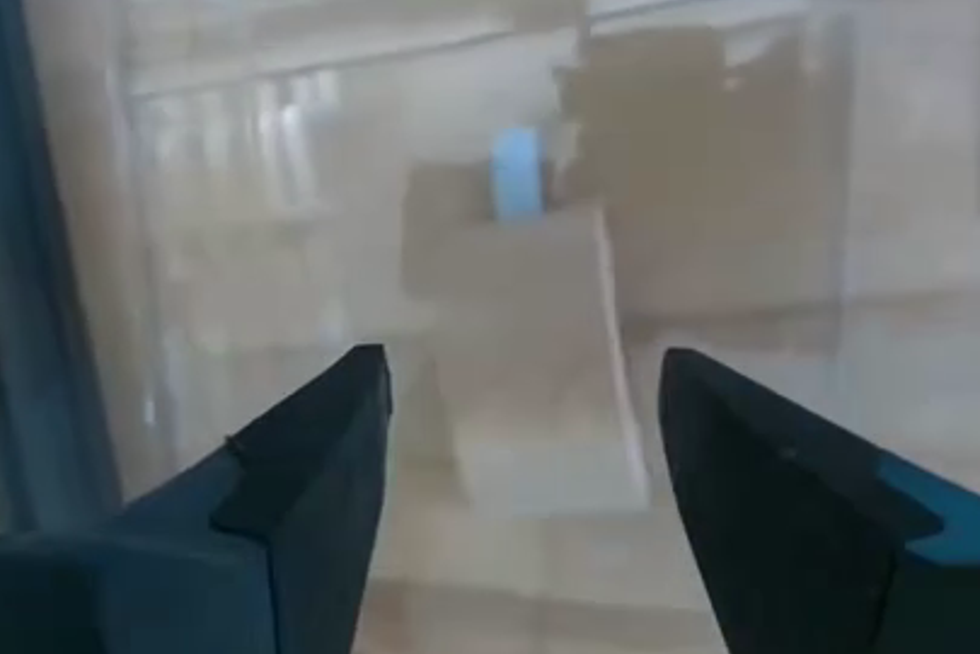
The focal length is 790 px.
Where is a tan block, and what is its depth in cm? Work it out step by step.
Pixel: (543, 352)
Opposite edges: (508, 225), (555, 512)
Size in pixels = √((555 − 508)² + (512 − 225)²) = 291 px
Real size ≈ 6.2 cm
Distance = focal length × real size / size in pixels = 790 × 6.2 / 291 = 16.8 cm
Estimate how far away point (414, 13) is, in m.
0.15
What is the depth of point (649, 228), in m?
0.15
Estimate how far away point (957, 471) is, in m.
0.15
